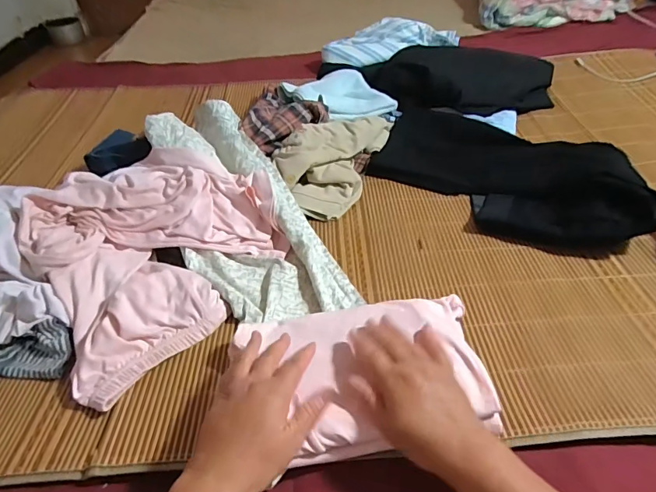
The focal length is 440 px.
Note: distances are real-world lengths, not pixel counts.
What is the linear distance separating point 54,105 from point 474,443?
1132mm

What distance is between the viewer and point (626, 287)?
59.1cm

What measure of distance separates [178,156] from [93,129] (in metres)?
0.425

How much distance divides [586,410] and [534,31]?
1.210 m

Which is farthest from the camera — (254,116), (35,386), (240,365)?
(254,116)

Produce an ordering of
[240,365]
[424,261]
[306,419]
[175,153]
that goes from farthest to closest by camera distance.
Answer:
[175,153] → [424,261] → [240,365] → [306,419]

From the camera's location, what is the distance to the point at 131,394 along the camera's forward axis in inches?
19.29

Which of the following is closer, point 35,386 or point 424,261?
point 35,386

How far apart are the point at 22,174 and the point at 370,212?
69.4 cm

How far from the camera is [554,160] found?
73.8cm

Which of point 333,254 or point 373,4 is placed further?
point 373,4

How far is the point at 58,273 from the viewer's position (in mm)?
581

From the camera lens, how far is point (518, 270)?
0.621 m

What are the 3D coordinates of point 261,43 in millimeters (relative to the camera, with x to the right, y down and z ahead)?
(-218, -659, 1423)

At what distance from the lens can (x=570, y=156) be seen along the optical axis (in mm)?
736

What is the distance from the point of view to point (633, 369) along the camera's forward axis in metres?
0.491

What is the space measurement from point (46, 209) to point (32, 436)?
0.337 meters

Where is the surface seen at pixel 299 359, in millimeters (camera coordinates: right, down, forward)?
(-28, 112, 431)

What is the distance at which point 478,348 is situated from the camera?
52.1 centimetres

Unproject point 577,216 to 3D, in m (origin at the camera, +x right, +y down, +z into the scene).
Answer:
(0.360, -0.042, 0.630)

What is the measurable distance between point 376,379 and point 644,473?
0.887 feet

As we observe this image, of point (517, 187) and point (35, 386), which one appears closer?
point (35, 386)

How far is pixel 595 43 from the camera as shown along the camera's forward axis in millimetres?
1202
